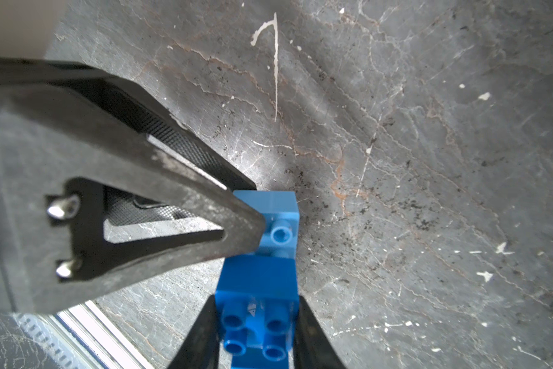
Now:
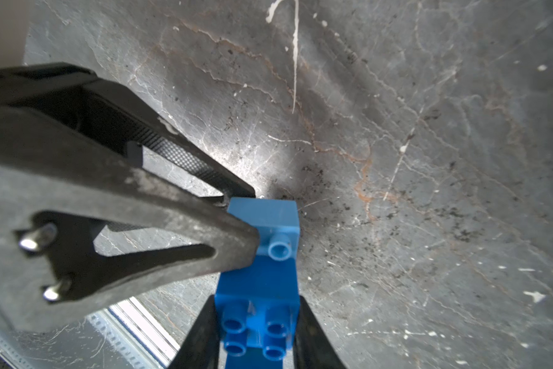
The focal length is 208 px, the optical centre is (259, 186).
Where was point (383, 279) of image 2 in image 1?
[361, 273]
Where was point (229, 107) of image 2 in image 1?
[218, 116]
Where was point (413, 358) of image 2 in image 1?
[394, 352]
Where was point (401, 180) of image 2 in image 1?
[369, 177]
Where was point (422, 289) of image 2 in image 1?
[396, 279]
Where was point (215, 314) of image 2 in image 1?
on the gripper
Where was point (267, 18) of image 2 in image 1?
[252, 42]
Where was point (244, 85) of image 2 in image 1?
[232, 97]
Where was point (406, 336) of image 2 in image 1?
[386, 329]
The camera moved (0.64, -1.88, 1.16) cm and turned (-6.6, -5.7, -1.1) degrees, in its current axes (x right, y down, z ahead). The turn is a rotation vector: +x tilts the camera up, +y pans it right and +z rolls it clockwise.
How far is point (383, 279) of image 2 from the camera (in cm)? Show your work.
Same point in image 1: (361, 273)
Lens distortion: small, but non-square pixels can throw off triangulation
Depth ≈ 17.3 cm
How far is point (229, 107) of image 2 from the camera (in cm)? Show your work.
Same point in image 1: (218, 116)
Lens distortion: small
Corrected for the turn = (218, 116) rotated by (6.6, 5.7, 1.1) degrees = (239, 89)
Shift in y = 89 - 107 = -18 px
Pixels from centre = 89 - 186 = -97 px
Depth = (focal length × move down - pixels from centre × move ahead) / shift = (208 × (-1.88) - (-97) × 1.16) / (-18) = (-391.04 - (-112.52)) / (-18) = -278.52 / (-18) = 15.5 cm
